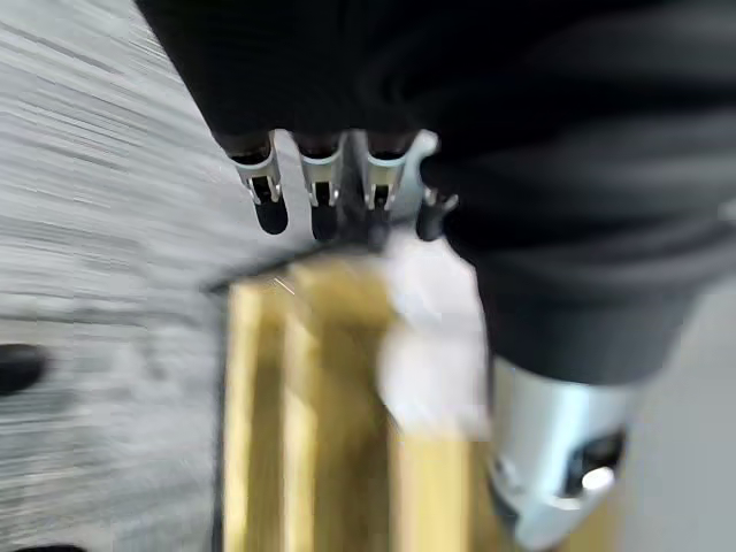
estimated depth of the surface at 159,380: 23.6 in.
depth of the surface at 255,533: 22.4 in.
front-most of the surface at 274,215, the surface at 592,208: The surface at 592,208.
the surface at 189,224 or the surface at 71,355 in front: The surface at 71,355.
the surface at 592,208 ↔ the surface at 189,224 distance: 28.3 in.
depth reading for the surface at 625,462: 14.3 in.
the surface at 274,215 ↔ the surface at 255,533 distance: 23.0 in.
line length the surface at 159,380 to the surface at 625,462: 25.8 in.
